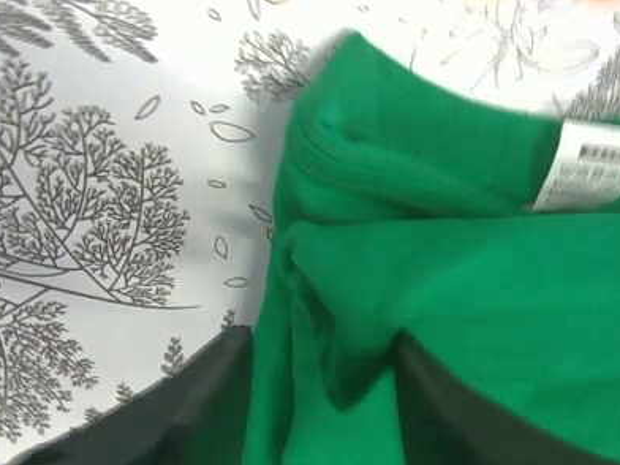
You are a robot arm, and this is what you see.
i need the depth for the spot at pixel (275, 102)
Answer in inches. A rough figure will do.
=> 6 inches or so.
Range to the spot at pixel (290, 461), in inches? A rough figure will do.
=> 7 inches from the camera.
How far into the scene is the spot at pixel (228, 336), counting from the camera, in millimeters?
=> 137 millimeters.
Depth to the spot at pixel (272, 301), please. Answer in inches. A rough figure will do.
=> It's 7 inches away.
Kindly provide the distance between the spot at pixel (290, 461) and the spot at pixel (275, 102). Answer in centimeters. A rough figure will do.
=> 10 centimeters or so.
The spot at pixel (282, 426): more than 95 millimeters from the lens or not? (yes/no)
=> Yes.
